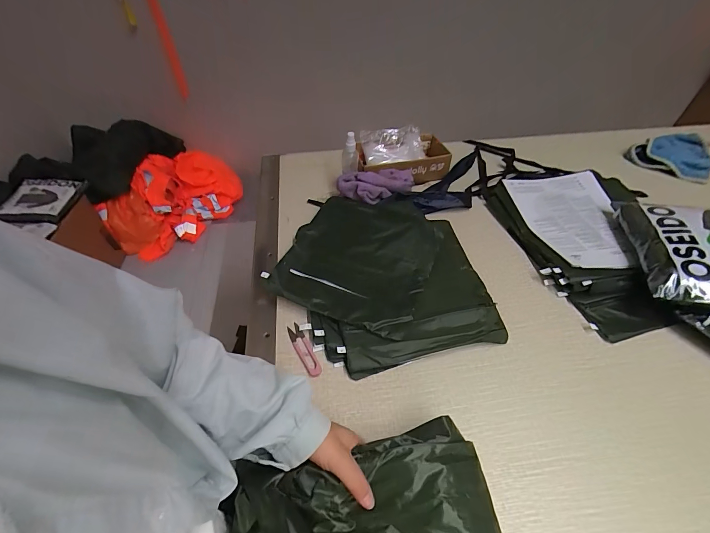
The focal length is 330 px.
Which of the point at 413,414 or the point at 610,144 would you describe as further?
the point at 610,144

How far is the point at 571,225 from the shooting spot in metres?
0.741

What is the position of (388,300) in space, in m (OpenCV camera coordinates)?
(0.057, 0.058, 0.574)

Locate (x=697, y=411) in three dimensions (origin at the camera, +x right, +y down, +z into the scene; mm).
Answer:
(490, 207, 476)

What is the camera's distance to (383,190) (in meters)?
0.733

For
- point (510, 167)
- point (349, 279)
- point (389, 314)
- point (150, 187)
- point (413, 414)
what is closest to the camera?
point (413, 414)

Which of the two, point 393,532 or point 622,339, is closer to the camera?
point 393,532

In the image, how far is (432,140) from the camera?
0.912 m

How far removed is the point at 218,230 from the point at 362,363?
1.551 meters

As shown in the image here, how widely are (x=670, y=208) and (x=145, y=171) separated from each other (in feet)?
6.410

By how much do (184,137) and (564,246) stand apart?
174.1 centimetres

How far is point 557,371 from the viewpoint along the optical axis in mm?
515

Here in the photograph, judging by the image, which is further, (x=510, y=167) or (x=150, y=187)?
(x=150, y=187)

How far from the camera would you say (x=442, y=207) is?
0.763m

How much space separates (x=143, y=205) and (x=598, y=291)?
1.832 m

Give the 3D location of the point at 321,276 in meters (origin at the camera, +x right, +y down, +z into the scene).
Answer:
(-0.062, 0.019, 0.614)

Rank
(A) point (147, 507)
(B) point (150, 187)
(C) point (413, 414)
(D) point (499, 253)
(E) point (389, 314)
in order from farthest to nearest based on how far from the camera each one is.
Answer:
1. (B) point (150, 187)
2. (D) point (499, 253)
3. (E) point (389, 314)
4. (C) point (413, 414)
5. (A) point (147, 507)

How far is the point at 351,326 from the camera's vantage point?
1.760 feet

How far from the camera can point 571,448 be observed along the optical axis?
1.447 ft

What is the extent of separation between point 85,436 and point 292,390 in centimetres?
19.9

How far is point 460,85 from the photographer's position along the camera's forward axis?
1028mm

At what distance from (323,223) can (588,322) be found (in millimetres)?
518

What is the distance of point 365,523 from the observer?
33.5 cm
